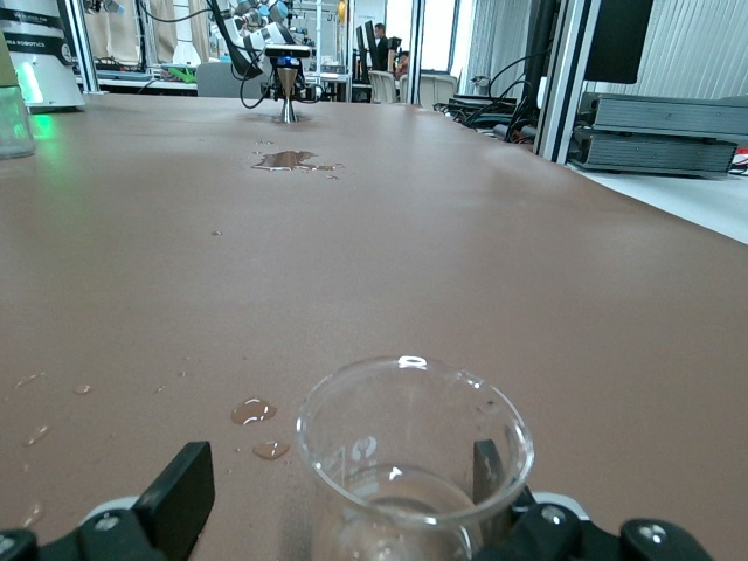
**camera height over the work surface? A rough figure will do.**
The camera is 132 millimeters above the work surface.

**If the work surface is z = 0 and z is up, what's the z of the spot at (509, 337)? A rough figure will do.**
The spot at (509, 337) is 0 millimeters above the work surface.

